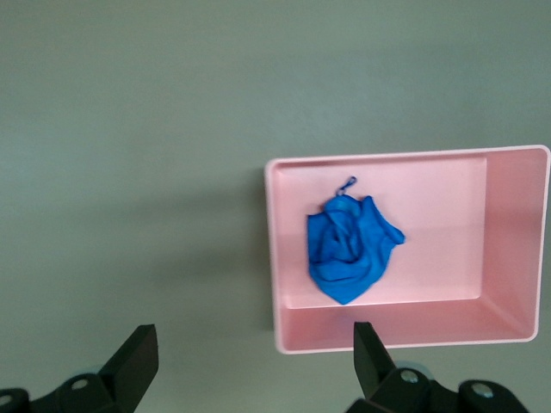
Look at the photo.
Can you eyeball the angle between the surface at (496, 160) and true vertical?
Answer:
4°.
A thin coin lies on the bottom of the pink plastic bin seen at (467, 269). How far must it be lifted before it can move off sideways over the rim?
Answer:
9.2 centimetres.
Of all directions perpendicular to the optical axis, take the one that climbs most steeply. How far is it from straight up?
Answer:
80°.
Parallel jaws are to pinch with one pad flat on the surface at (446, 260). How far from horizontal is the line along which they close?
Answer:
89°.
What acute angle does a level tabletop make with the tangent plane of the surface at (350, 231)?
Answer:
9°.
